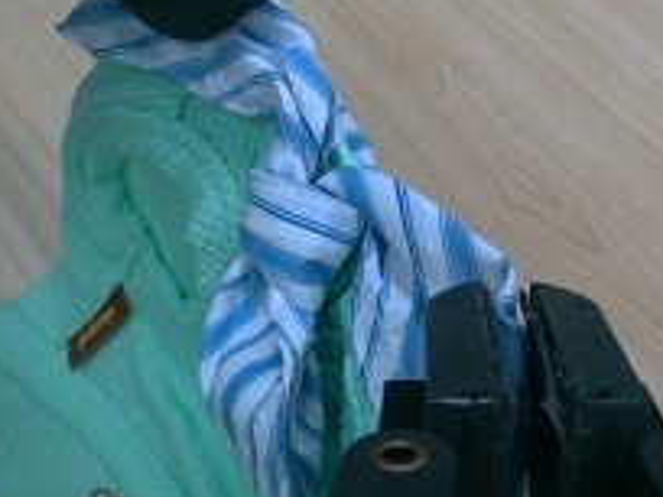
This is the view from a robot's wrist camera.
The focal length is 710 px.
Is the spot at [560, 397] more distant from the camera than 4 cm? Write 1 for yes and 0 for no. 1
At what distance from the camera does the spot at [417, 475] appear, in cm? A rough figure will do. 6
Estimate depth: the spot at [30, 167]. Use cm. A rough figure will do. 29
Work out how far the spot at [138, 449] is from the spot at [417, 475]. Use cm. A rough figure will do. 17
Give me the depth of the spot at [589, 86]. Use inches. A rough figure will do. 13
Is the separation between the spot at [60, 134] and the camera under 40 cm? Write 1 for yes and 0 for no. 1
